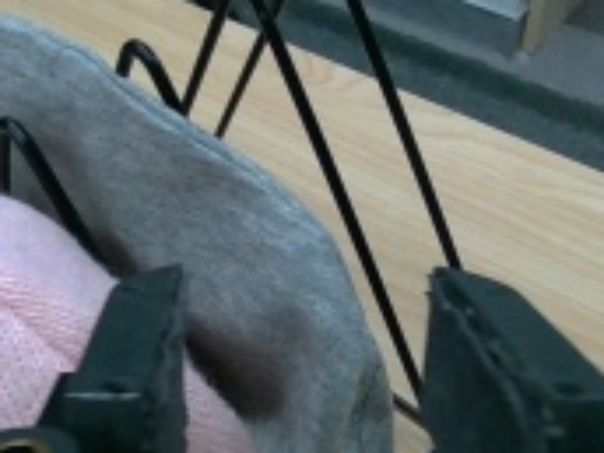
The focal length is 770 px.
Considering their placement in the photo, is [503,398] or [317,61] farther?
[317,61]

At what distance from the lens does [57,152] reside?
14.5cm

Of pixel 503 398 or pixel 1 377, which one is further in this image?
pixel 1 377

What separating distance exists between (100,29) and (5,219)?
39.9cm

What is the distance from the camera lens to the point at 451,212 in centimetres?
37.2

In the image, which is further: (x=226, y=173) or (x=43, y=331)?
(x=226, y=173)

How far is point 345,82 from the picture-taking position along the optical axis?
1.467 ft

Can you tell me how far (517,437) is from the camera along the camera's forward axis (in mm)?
76

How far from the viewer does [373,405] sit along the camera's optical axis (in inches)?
5.63

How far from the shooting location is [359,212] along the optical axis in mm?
373

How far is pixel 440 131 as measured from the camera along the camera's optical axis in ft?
1.357

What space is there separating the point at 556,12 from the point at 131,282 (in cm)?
150.7

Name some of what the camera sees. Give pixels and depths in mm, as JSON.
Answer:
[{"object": "grey beanie", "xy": [254, 258], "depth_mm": 135}]

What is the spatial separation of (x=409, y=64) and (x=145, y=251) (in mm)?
1368

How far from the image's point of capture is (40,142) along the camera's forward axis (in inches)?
5.74

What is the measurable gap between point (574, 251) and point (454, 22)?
1.223 metres

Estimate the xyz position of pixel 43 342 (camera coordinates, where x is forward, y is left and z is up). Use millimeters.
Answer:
(111, 39, -17)

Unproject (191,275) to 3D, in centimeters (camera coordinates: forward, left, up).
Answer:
(14.1, 2.1, -0.9)
